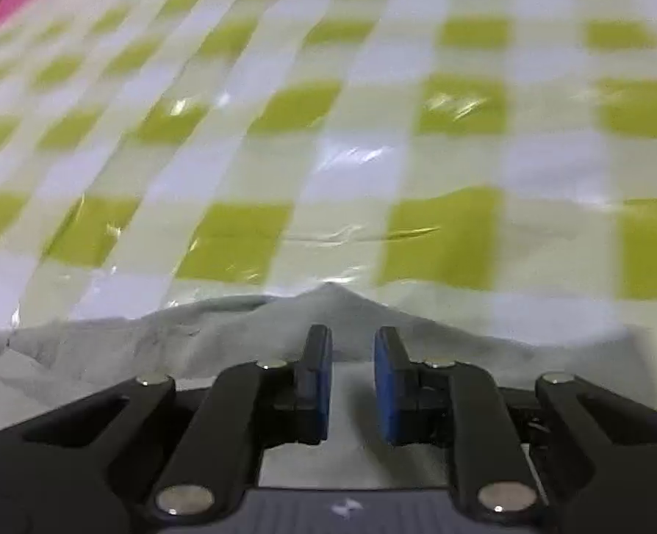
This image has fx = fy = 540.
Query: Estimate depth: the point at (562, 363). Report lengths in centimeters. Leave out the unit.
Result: 17.0
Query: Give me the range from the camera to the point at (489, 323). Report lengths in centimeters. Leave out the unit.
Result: 21.4
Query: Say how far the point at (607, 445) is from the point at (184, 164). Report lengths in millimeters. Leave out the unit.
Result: 324
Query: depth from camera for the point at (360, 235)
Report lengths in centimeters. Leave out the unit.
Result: 26.5
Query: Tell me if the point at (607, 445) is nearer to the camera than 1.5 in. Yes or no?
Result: no
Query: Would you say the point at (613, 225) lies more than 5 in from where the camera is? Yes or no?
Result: yes
